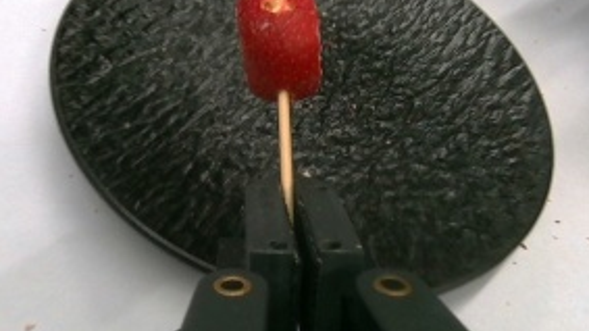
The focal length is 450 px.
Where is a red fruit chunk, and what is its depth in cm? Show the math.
Pixel: (277, 15)
Edge pixels: (241, 42), (318, 36)
Span in the image = √((318 - 241)² + (42 - 36)²) = 77 px
Physical span ≈ 1.8 cm
Distance from the camera = focal length × physical span / span in the image = 450 × 1.8 / 77 = 10.5 cm
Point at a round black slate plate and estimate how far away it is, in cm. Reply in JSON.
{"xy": [425, 134], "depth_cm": 19.3}
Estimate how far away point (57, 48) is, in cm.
17.1
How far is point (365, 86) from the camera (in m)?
0.20
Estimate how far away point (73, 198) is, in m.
0.17
